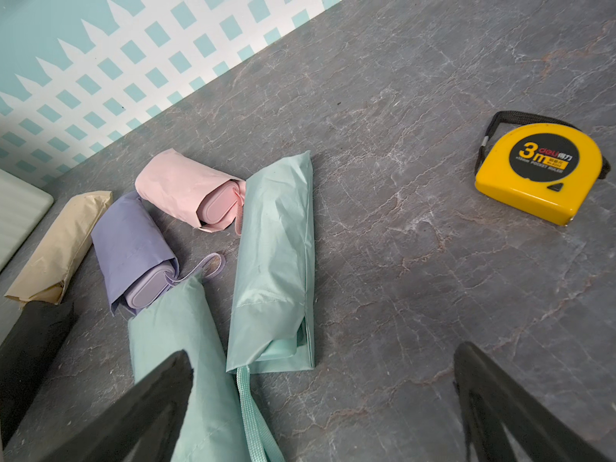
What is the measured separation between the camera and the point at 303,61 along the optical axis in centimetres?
38.8

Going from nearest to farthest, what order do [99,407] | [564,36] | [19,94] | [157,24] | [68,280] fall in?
[564,36] → [99,407] → [68,280] → [157,24] → [19,94]

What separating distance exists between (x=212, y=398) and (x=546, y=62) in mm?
370

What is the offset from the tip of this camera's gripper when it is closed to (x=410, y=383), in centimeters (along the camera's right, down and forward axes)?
(6.1, 4.2, 6.8)

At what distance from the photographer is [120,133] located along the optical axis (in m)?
0.620

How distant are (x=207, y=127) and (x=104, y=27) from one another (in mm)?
264

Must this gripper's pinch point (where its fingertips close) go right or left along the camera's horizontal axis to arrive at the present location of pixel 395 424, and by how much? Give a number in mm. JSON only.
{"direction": "right", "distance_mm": 50}

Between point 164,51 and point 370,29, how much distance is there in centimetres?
39.7

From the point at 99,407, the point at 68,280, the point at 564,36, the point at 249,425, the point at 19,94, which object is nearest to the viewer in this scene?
the point at 249,425

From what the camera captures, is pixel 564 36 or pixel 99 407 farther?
pixel 99 407

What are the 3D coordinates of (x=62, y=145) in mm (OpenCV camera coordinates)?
(-576, -188, 625)

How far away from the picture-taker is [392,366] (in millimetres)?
173

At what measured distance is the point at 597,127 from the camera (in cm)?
17.6

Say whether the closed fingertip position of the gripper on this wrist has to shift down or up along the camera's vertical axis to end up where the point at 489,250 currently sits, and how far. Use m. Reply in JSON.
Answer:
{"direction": "up", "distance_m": 0.036}

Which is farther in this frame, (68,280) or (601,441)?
(68,280)

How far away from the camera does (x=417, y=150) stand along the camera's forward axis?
233 mm

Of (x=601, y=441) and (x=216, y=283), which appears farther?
(x=216, y=283)

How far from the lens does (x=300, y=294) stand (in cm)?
19.1

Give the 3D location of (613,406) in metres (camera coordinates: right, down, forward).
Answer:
(0.151, 0.081, 0.124)

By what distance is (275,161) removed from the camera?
0.316m

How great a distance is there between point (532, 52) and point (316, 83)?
232mm

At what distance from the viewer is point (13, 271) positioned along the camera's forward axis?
0.513m

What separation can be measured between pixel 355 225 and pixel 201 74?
1.651ft

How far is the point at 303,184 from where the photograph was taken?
0.234 meters

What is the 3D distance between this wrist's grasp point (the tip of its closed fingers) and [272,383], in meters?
0.127

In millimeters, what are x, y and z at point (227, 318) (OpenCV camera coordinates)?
(-75, 76, 248)

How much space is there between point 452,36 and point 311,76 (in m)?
0.179
